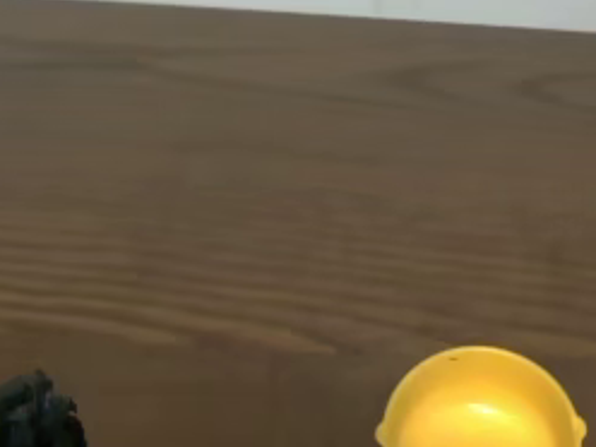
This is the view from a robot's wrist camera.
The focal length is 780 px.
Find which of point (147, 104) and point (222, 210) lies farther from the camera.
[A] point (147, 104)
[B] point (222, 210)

[A]

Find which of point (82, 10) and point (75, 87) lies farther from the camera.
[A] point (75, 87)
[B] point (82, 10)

[B]

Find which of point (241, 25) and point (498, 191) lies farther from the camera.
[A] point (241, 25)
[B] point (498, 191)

[A]

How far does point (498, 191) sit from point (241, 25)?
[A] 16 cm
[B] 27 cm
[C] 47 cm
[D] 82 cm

[B]

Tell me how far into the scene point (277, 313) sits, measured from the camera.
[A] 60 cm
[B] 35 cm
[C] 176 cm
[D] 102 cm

[B]

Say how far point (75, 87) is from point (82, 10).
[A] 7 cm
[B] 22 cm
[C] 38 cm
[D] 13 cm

[D]

